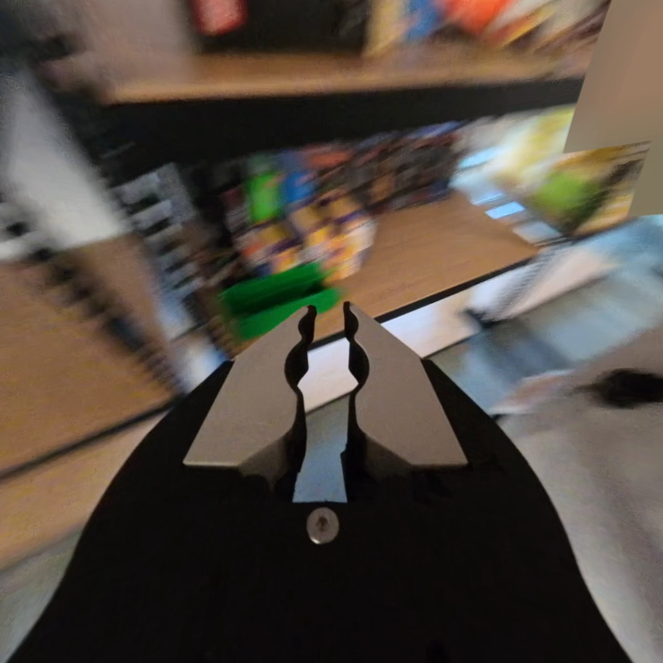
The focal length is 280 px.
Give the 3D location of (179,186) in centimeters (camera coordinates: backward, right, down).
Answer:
(-60.0, -32.7, -31.2)

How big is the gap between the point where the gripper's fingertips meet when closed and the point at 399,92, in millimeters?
339

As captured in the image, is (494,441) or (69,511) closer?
(494,441)

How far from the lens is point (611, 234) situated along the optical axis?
7.220 feet

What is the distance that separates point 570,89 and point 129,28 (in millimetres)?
648

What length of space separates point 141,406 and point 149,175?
1.627 feet

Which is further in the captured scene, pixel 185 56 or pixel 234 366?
pixel 185 56

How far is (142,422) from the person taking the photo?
62.3cm

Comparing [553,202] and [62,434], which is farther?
[553,202]

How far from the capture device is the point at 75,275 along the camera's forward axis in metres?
0.31

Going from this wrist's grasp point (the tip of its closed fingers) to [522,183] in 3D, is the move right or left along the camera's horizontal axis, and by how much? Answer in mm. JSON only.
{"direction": "right", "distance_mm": 855}

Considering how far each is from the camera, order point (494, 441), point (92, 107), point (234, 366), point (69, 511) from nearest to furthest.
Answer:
point (494, 441), point (234, 366), point (92, 107), point (69, 511)

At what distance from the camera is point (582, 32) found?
50.8 centimetres

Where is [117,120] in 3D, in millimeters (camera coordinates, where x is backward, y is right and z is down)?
(-239, -184, -181)

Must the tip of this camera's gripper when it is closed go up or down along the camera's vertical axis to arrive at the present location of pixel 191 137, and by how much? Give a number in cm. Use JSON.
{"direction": "up", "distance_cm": 17.6}

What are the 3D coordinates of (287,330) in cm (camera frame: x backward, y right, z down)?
(-11.1, -1.8, 0.0)

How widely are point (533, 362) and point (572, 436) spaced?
58.62 inches

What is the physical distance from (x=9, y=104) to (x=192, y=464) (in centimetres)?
95.6

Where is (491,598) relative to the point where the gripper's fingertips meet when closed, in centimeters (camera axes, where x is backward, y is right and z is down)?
(11.1, 2.5, 5.4)

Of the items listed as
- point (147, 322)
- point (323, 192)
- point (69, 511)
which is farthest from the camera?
point (69, 511)

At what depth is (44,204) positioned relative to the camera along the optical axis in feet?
2.40

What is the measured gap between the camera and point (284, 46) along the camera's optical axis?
12.85 inches

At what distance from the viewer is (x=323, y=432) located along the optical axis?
1.23m

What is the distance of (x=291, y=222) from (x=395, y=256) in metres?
0.37

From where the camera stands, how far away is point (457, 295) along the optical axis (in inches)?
60.81

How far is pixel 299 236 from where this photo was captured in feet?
2.28

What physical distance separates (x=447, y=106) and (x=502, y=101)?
0.11 metres
